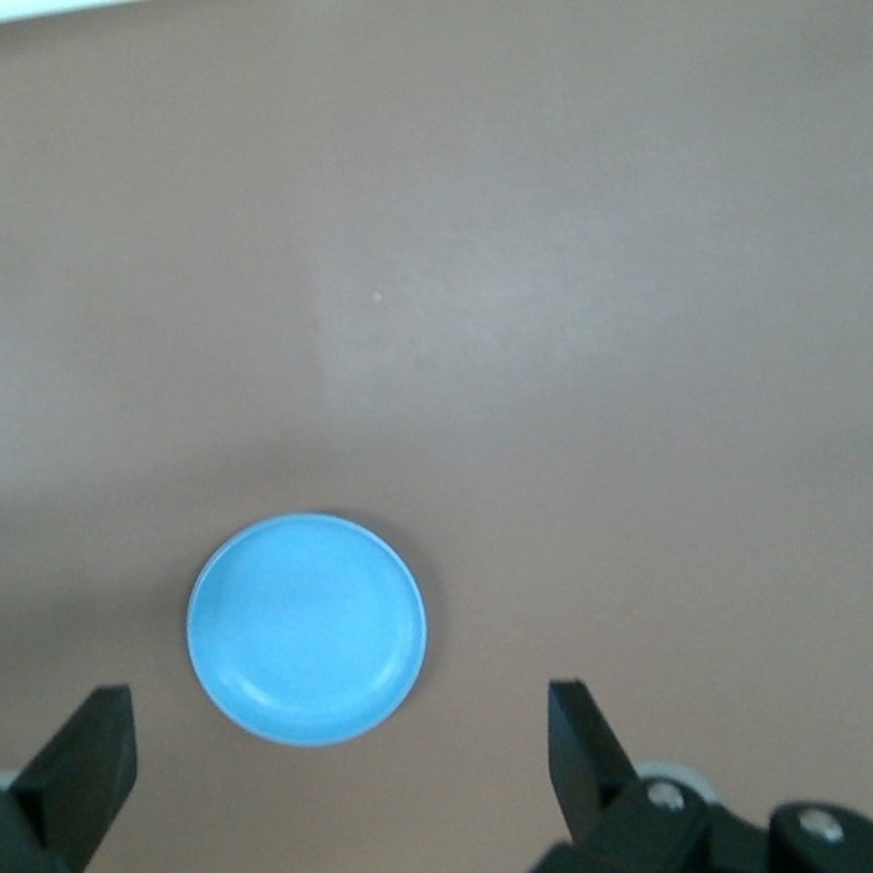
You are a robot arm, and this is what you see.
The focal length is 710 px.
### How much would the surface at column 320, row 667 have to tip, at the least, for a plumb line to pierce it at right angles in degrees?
1

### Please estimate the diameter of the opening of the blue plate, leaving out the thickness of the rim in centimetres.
18.6

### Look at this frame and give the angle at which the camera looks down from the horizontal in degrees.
83

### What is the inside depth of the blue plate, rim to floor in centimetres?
1.4

